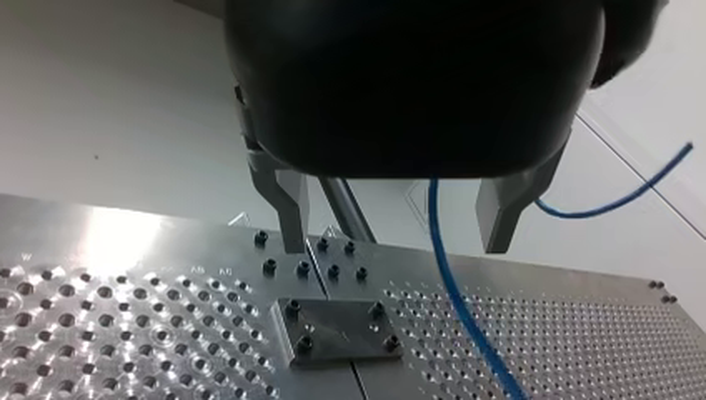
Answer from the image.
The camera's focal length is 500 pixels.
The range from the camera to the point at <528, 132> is 0.083 metres.
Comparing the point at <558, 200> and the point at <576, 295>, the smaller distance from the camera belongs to the point at <576, 295>.
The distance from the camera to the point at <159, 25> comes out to 2.053 metres.
